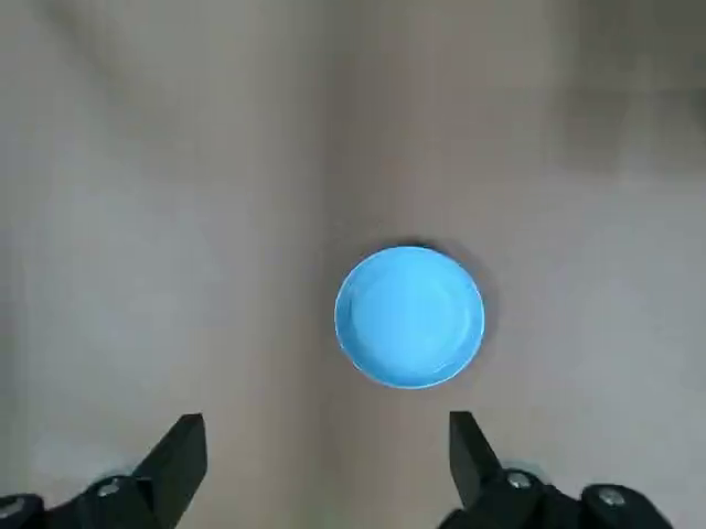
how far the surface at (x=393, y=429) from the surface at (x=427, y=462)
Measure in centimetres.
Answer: roughly 7 cm
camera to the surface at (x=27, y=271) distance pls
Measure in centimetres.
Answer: roughly 66 cm
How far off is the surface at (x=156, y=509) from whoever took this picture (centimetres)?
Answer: roughly 11 cm
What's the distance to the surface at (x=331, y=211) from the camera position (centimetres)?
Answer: roughly 57 cm
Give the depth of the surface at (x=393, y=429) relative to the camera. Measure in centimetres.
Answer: roughly 61 cm
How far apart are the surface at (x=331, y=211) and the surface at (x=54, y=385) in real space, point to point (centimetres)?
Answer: roughly 54 cm
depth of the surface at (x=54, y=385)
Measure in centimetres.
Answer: roughly 69 cm
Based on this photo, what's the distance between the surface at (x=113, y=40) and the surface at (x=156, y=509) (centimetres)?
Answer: roughly 66 cm
